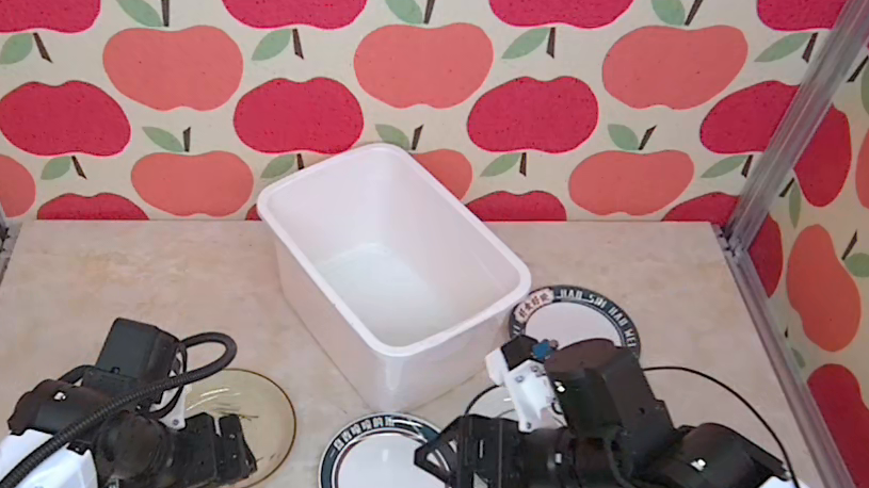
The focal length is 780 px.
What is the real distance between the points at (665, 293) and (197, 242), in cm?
71.1
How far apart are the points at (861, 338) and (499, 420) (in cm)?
62.8
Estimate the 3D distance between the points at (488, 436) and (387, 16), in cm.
59.6
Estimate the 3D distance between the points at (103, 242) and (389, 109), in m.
0.487
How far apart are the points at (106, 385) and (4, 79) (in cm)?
62.6
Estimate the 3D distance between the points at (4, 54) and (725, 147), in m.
1.034
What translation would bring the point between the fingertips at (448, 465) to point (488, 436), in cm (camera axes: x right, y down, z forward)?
2.2, -4.2, -8.3
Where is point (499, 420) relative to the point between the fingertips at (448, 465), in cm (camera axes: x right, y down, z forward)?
2.9, -5.8, -9.4
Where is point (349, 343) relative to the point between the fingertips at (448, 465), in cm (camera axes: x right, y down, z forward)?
-9.3, -11.2, 13.2
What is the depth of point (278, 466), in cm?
94.6
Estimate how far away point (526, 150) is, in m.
1.177
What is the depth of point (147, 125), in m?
1.129
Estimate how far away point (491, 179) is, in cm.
120.9
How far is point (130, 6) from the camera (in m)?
0.995
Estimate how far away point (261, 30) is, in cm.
102.1
